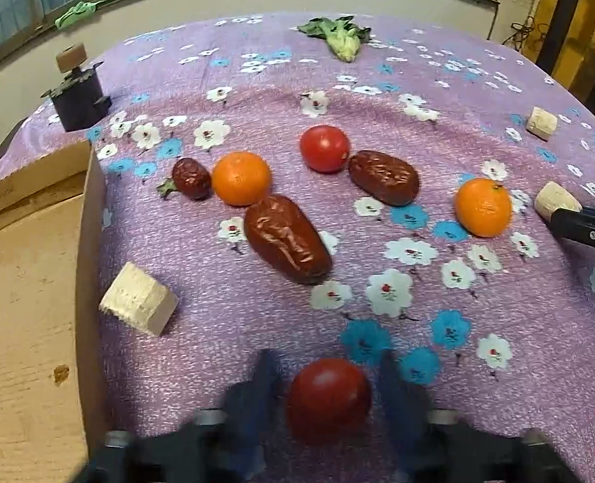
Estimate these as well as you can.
Distance, the point at (285, 351) to the point at (488, 375)? Answer in metres. Just the number.
Answer: 0.095
The point at (262, 325): how much farther than the point at (175, 412)? Answer in metres. Just the number.
Answer: 0.025
Along the viewing direction, how far away is the point at (285, 351)? Answer in metres. Just the number.
Answer: 0.128
Range to the point at (478, 280)? Answer in metres. Just the number.
Answer: 0.147
How far away does the point at (488, 375) sit from the point where this was shot? Answer in metres. Just the number.
Answer: 0.115
the point at (553, 112) vs the point at (174, 317), which is further away
Answer: point at (553, 112)
